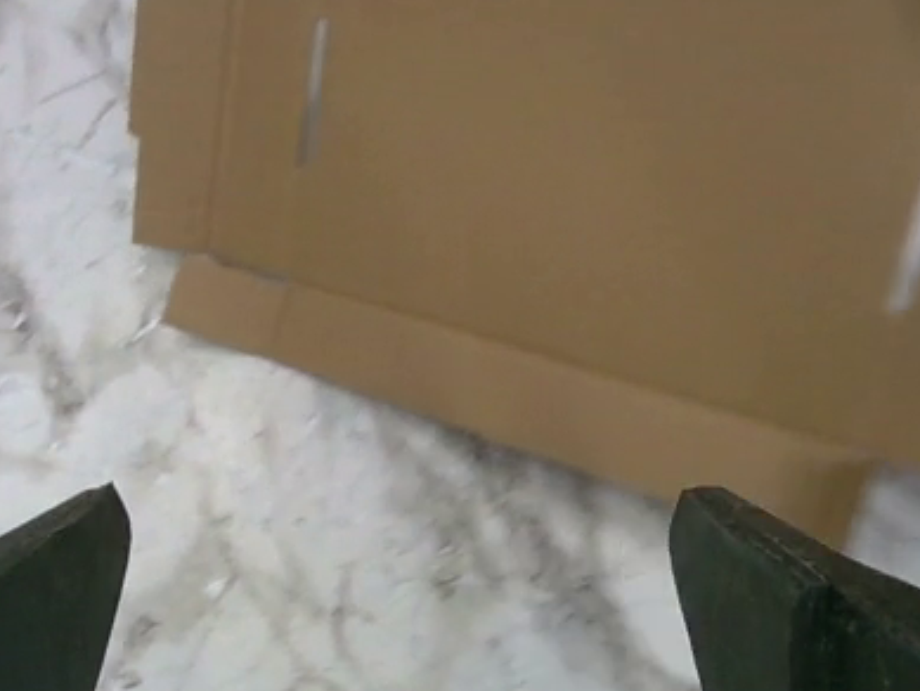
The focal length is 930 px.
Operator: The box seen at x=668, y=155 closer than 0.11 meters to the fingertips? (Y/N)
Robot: N
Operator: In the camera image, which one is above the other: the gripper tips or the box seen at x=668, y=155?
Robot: the box seen at x=668, y=155
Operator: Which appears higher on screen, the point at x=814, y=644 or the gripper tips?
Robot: the gripper tips
